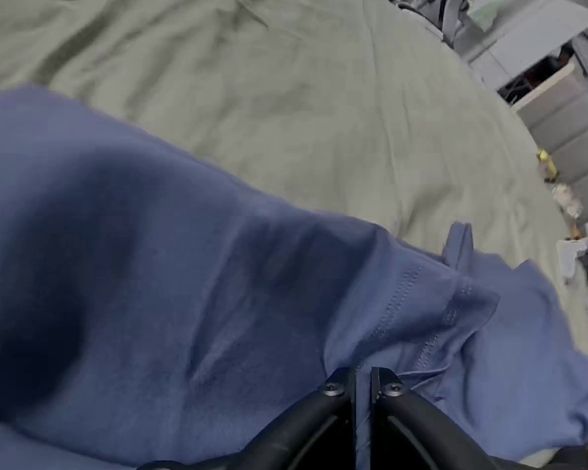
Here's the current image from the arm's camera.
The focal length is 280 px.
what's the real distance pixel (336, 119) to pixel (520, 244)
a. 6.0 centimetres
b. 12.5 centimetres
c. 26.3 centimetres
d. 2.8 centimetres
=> c
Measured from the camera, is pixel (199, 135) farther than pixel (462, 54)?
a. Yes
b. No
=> b
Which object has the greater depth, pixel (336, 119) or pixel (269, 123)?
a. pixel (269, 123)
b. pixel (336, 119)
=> b
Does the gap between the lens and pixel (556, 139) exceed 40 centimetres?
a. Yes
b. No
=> a
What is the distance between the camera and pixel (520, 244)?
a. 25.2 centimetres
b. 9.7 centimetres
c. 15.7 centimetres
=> a
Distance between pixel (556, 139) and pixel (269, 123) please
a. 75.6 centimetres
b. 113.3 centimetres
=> b
